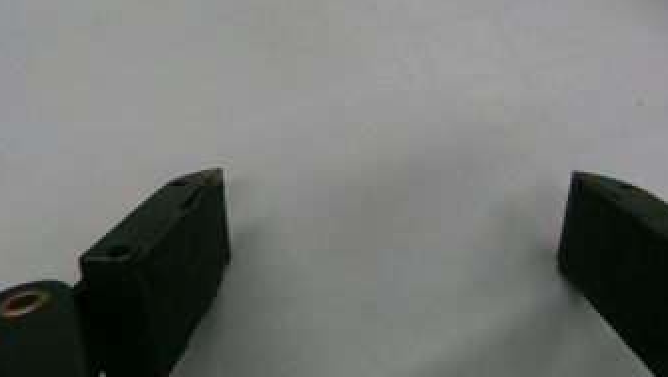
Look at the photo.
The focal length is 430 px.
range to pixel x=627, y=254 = 7 centimetres.
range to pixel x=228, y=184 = 12 centimetres.
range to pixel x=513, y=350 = 10 centimetres.
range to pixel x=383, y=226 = 12 centimetres.
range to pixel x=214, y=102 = 13 centimetres.
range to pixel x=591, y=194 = 8 centimetres.
